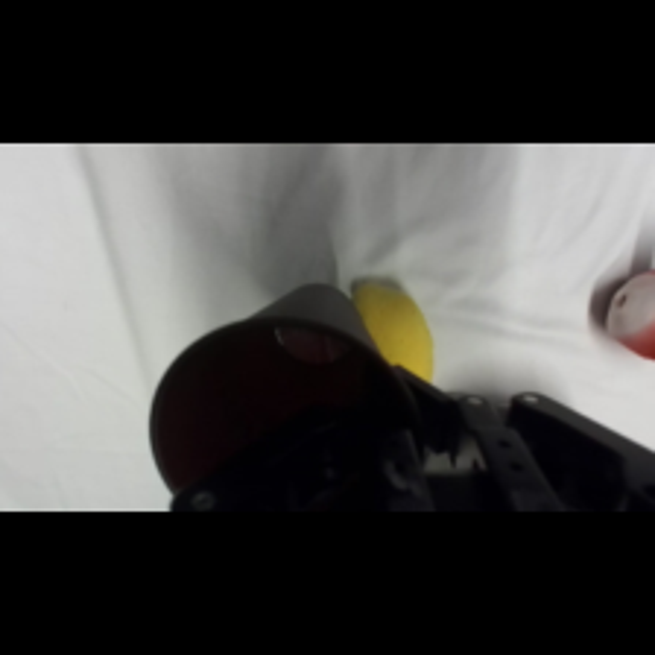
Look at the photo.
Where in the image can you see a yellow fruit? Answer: <396, 328>
